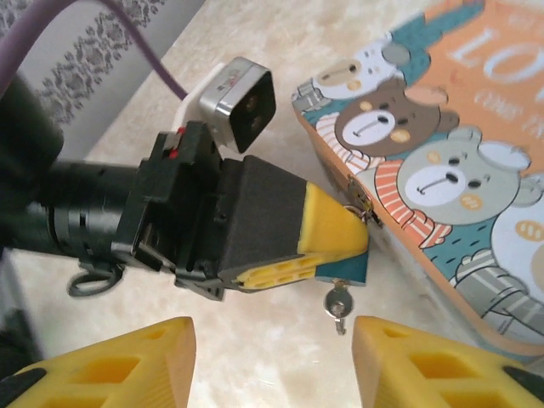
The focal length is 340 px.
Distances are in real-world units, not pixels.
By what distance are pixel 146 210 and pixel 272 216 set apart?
5.3 cm

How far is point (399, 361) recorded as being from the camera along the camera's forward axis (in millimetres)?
67

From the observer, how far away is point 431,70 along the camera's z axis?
17.5 cm

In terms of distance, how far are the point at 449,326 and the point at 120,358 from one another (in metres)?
0.179

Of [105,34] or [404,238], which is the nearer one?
[404,238]

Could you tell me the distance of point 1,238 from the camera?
0.176m

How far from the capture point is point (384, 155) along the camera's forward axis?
155 mm

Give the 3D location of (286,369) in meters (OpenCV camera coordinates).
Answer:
(0.009, 0.109, 0.225)

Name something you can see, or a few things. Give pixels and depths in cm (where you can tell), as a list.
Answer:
- small metal ring (355, 210)
- tiny teal padlock (348, 268): 16.0 cm
- small silver key (338, 303)
- orange cartoon tin (442, 161): 14.3 cm

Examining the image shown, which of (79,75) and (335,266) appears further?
(79,75)

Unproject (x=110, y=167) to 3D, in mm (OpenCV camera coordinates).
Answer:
(-85, -21, 176)

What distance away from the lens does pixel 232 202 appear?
16.0cm

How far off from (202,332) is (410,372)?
0.239 metres

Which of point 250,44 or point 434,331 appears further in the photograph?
point 250,44

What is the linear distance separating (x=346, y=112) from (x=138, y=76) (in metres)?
0.610

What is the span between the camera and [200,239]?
0.517 ft

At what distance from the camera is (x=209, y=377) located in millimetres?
252

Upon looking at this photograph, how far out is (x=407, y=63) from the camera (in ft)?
0.602
